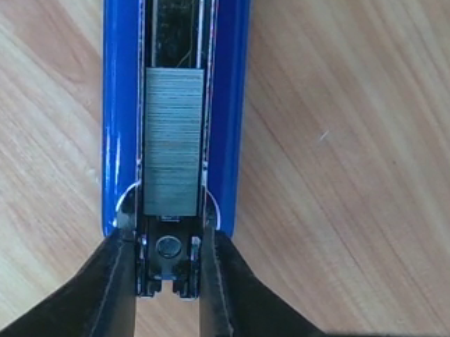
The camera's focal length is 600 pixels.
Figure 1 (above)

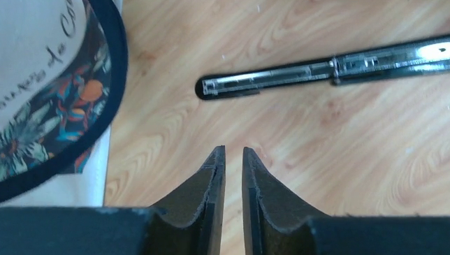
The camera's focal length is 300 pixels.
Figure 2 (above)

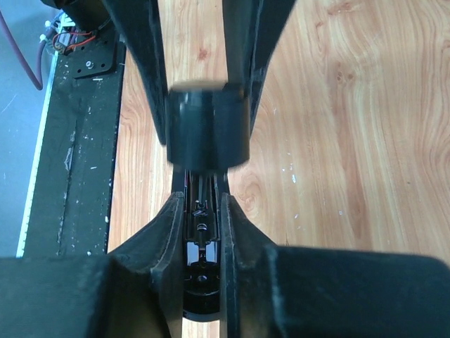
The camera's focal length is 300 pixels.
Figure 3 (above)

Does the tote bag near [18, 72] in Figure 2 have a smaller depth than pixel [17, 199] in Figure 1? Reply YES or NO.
NO.
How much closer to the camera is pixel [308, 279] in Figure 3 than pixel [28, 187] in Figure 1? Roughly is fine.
13 centimeters.
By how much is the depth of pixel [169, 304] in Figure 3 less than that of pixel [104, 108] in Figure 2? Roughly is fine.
18 centimeters.
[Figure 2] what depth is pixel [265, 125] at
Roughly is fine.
33 centimeters.
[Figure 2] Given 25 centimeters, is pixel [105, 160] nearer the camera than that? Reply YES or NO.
NO.
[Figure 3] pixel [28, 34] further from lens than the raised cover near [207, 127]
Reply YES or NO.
YES.
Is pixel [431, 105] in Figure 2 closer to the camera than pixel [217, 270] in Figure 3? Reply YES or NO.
NO.
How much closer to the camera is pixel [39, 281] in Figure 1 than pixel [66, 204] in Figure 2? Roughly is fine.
18 centimeters.
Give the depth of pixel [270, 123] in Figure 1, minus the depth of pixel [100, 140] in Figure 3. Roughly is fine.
-22 centimeters.
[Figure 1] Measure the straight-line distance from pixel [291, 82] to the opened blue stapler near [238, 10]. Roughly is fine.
3 centimeters.
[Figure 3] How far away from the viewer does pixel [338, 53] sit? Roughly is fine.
34 centimeters.
